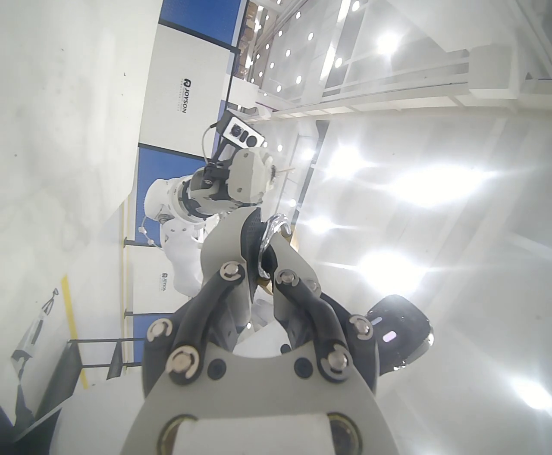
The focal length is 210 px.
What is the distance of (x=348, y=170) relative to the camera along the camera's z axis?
16.021 feet

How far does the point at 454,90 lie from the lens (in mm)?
3276

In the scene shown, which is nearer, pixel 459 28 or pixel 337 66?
pixel 459 28

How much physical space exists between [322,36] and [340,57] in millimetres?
779

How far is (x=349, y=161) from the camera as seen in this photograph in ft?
16.060

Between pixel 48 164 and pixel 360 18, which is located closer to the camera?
pixel 48 164

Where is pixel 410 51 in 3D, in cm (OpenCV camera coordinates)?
(267.2, -330.1, 356.6)

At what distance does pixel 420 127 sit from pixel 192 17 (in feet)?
14.057

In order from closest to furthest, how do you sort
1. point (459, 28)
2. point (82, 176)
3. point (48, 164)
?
point (48, 164), point (82, 176), point (459, 28)

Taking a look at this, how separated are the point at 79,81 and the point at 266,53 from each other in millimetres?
8802

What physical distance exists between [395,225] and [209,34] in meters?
4.262

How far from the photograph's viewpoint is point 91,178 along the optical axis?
13.07 inches

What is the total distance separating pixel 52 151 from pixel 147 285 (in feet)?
13.523

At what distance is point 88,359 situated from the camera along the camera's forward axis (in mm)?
2153

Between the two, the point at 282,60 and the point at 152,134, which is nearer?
the point at 152,134

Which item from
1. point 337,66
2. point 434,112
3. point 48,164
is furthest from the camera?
point 337,66

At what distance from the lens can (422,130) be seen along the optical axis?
3884 millimetres

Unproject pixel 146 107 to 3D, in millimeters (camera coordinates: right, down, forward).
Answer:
(-1539, -1538, 2542)

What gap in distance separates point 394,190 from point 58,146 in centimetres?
478.4

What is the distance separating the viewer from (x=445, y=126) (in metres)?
3.621

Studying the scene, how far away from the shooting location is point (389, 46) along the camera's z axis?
3822mm

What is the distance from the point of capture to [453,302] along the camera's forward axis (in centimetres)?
267.1

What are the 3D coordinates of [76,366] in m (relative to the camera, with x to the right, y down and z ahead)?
(-1.733, 1.258, 1.720)
